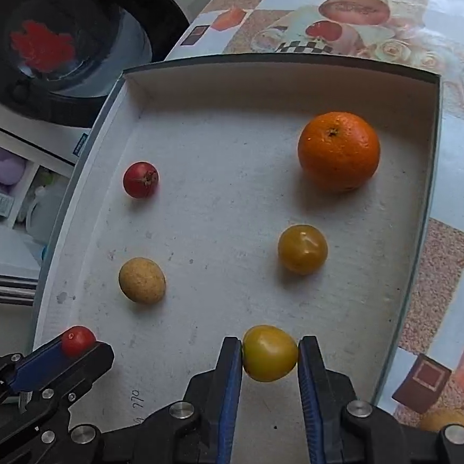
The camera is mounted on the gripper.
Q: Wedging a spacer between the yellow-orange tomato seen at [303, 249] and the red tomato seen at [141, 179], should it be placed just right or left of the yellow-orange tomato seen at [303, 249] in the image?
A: left
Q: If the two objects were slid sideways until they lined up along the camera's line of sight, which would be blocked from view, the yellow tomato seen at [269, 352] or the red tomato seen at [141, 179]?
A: the red tomato
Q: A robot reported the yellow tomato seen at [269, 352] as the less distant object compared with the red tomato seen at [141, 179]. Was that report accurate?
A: yes
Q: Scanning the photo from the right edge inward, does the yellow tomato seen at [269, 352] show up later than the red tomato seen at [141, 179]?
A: no
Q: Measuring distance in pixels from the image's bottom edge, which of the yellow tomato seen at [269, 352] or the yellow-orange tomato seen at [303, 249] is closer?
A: the yellow tomato
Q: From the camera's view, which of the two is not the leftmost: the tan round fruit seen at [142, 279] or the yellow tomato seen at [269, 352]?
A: the yellow tomato
